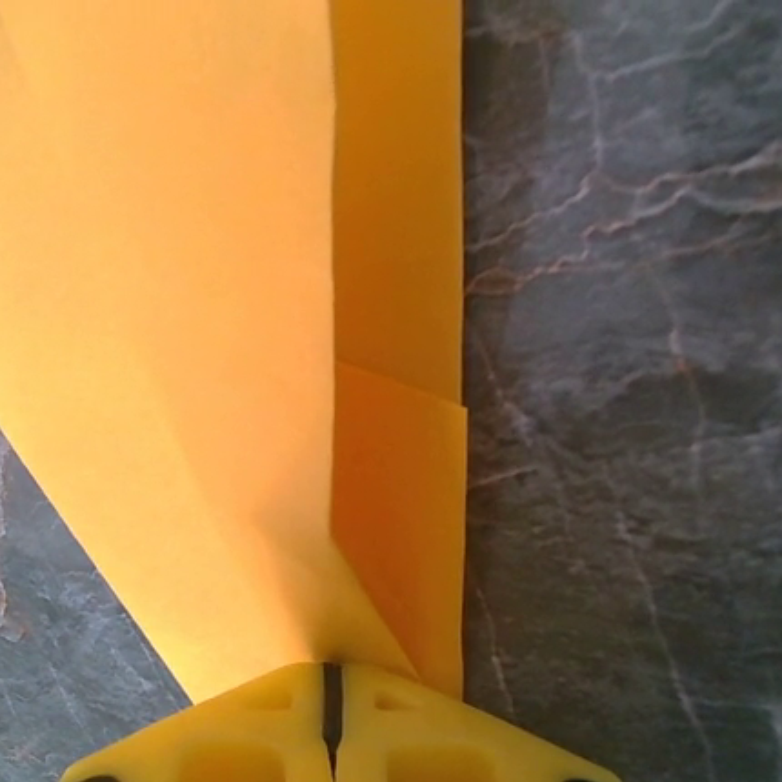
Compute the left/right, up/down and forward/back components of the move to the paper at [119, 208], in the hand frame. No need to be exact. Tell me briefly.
About 3 centimetres left, 6 centimetres up and 2 centimetres forward.
